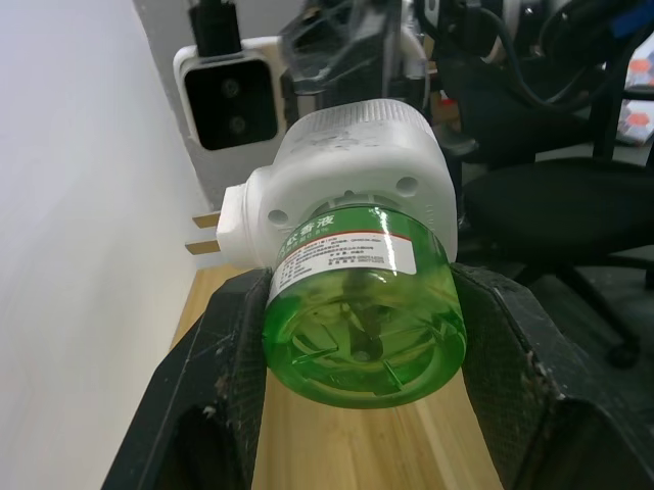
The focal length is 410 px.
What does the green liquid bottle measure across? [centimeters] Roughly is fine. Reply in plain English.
A grasp on the green liquid bottle requires a jaw opening of about 4 cm.
